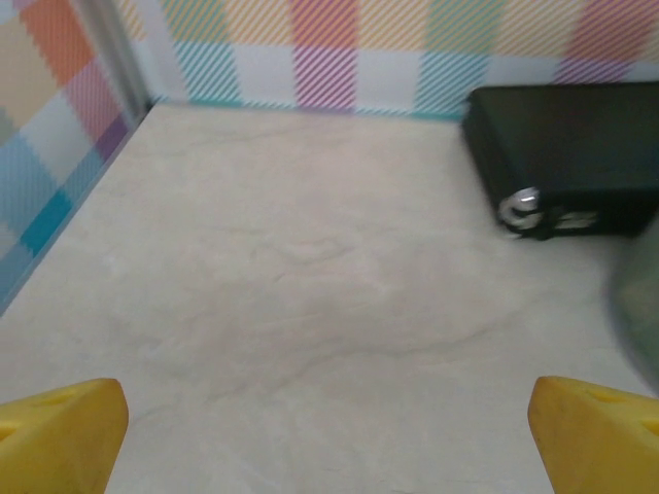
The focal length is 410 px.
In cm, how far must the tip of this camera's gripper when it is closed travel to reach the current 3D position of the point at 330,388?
25.4

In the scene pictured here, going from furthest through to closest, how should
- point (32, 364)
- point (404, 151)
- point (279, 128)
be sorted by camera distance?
point (279, 128)
point (404, 151)
point (32, 364)

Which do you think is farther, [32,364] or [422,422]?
[32,364]

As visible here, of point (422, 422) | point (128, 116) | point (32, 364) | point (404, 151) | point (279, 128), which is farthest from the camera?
point (128, 116)

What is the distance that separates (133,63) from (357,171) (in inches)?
15.17

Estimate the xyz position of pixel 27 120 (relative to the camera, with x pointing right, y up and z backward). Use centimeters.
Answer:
(-34.0, 14.6, -45.9)

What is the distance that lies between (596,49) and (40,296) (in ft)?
2.277

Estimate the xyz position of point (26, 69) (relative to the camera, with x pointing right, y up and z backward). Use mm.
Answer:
(-335, 202, -451)

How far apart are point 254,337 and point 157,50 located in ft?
1.528

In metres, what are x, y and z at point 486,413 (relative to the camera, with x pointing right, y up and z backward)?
(0.129, -0.131, -0.318)

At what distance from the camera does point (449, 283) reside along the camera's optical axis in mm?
394

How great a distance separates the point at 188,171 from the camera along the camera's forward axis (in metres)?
0.508

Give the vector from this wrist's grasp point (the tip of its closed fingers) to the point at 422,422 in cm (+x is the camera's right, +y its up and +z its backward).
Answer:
(7.7, -10.1, -22.2)

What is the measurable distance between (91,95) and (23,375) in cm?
39.0

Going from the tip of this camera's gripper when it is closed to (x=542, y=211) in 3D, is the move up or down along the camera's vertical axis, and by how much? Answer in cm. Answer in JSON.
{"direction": "up", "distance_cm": 7.0}

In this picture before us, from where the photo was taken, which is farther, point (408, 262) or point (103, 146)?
point (103, 146)

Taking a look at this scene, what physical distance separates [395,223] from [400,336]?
135 mm

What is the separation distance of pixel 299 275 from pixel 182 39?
399mm

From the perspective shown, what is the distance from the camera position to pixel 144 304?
388mm

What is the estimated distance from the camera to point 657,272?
305 mm

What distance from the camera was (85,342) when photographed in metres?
0.364

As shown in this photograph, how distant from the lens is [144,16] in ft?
1.800

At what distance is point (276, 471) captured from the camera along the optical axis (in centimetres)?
29.5

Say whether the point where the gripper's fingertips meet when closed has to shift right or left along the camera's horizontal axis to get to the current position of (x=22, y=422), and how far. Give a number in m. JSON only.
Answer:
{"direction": "left", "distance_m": 0.053}

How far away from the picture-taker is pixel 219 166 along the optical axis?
51.3 centimetres

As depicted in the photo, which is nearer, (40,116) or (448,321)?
(448,321)

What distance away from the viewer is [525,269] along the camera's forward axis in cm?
40.3
